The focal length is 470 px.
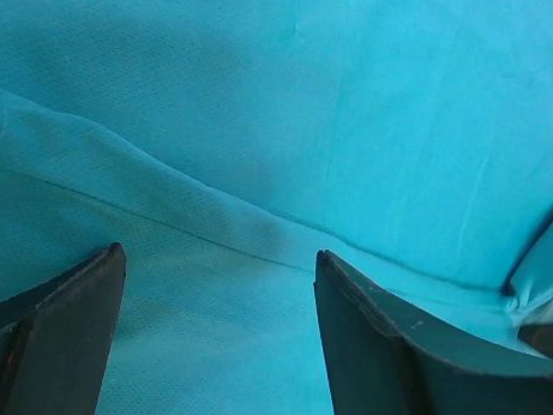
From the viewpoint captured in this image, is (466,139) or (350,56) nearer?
(350,56)

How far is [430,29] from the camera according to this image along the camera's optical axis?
8.52 inches

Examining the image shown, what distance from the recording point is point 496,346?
8.1cm

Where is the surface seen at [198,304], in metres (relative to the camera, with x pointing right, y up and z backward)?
(-0.029, -0.036, -0.174)

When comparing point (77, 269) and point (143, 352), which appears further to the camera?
point (143, 352)

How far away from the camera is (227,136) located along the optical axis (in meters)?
0.16

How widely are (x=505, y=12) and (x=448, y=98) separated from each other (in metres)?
0.06

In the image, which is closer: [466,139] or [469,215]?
[466,139]

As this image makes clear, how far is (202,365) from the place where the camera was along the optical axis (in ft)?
0.61

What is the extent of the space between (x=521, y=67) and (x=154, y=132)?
0.736 feet

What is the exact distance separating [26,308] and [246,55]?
0.11 m

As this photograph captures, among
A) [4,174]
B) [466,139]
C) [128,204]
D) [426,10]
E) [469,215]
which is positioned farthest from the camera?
[469,215]

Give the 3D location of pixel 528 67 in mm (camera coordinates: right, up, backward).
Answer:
(143, 80, -278)

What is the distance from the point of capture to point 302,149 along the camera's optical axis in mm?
188

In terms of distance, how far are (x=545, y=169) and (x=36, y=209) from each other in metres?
0.32

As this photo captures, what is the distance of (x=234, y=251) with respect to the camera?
0.577 feet

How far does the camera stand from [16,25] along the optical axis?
11.1 centimetres

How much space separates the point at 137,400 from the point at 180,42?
12.6 centimetres

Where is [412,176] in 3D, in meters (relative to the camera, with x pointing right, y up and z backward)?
(0.067, 0.015, -0.240)

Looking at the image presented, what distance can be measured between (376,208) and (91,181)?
14.0 centimetres

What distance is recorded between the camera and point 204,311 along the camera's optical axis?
6.94 inches

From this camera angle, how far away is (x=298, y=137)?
184 mm

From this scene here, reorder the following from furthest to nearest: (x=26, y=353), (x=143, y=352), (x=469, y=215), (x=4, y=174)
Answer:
1. (x=469, y=215)
2. (x=143, y=352)
3. (x=4, y=174)
4. (x=26, y=353)
